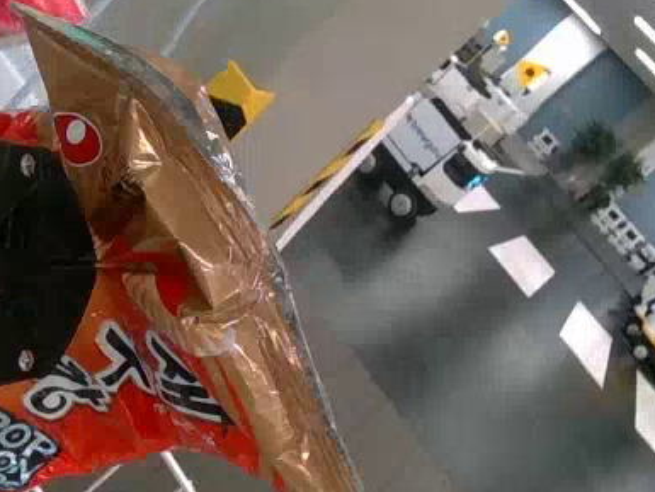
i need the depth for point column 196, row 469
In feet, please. 2.2ft.
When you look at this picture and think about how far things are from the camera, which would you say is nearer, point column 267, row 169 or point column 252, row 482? Point column 252, row 482.
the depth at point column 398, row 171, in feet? 13.7ft.
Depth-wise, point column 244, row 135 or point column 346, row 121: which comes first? Point column 244, row 135.
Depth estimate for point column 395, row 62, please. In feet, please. 5.7ft.
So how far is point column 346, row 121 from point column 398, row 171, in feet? 7.7ft.
